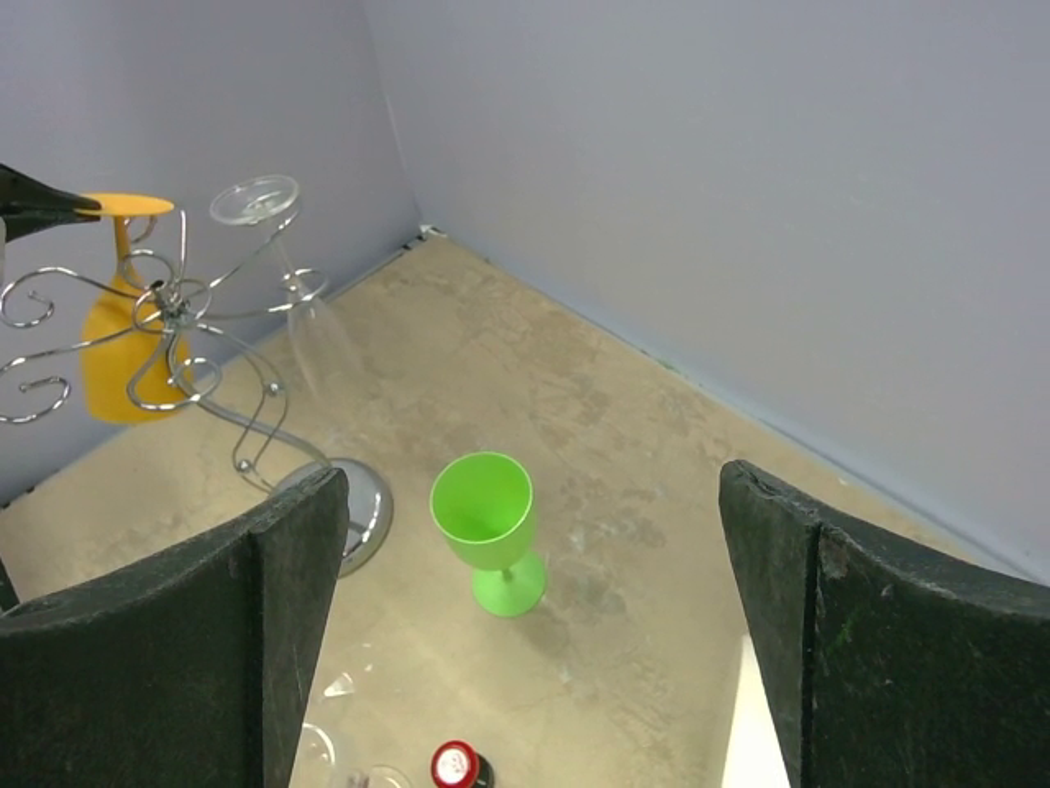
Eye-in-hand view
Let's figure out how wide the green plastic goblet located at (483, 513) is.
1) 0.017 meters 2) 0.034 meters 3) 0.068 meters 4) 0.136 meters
3) 0.068 meters
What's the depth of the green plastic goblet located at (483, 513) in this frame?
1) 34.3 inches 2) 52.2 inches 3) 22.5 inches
3) 22.5 inches
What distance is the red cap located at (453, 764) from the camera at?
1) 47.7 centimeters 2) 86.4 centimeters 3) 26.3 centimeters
1) 47.7 centimeters
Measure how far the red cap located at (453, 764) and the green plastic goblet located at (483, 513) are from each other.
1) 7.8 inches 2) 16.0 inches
1) 7.8 inches
